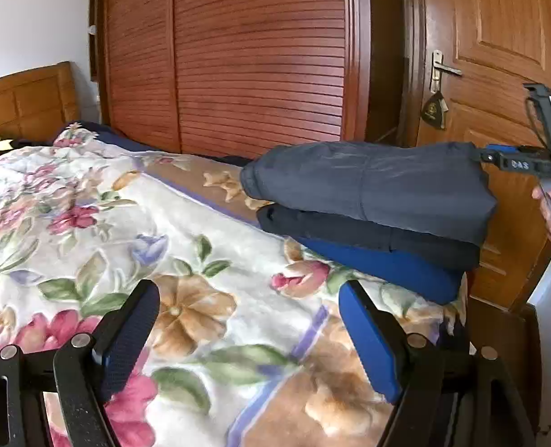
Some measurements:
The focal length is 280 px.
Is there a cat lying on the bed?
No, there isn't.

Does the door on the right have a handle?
Yes, the wooden door has a metal handle.

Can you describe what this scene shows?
A bed with a colourful floral cover fills much of the view, and a stack of folded dark grey, black and blue fabric lies on its far side. Behind it are a brown wooden slatted wardrobe and a wooden door. Black gripper fingers reach in from the bottom, and part of another gripper shows at the right edge.

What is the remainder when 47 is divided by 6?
The remainder is 5.

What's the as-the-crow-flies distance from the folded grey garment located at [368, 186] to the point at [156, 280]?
34.1 cm.

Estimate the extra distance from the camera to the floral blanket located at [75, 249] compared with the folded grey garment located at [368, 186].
10.0 cm.

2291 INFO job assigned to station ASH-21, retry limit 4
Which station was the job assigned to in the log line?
The job was assigned to station ASH-21.

